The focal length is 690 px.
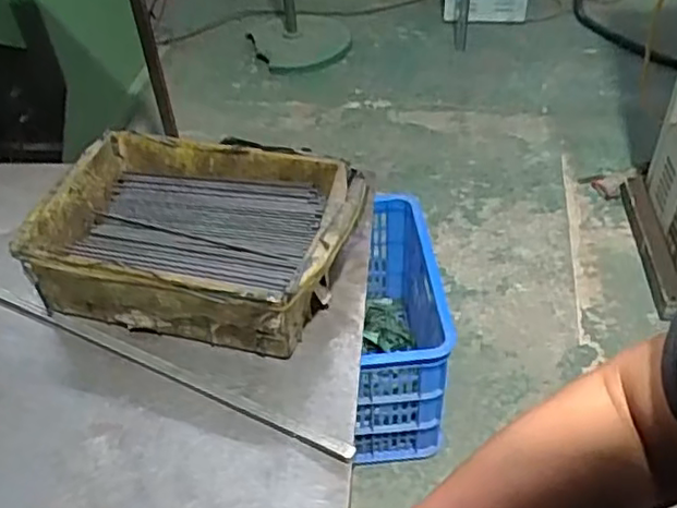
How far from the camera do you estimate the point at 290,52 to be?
9.008 feet

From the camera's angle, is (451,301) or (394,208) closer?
(394,208)

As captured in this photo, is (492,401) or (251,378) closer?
(251,378)

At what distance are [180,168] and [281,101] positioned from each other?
1.720 metres

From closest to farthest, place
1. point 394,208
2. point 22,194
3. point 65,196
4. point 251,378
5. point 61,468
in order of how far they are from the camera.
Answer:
point 61,468 → point 251,378 → point 65,196 → point 22,194 → point 394,208

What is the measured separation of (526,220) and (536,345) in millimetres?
382

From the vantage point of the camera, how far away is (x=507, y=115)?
81.22 inches

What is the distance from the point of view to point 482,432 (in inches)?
50.26

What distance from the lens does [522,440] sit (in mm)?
354

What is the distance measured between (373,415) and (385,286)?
0.377 m

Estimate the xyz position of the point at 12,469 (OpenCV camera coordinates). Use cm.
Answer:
(-23.0, 15.2, 47.8)

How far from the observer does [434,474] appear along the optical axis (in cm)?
122.2

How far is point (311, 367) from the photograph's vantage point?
537 millimetres

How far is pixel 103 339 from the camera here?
55.8 centimetres

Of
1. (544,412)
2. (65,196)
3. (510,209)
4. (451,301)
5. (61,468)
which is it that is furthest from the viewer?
(510,209)

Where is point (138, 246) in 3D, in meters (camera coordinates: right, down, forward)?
(-0.171, -0.006, 0.583)

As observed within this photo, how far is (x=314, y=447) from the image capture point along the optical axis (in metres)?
0.483

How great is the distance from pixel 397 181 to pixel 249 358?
1.399 metres

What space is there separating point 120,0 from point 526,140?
124.3 cm

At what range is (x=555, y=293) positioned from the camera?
1.523 m

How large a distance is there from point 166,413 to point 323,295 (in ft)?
0.512

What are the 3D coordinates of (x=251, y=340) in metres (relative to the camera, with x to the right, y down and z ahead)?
(-0.068, 0.067, 0.534)

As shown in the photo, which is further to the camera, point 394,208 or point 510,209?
point 510,209
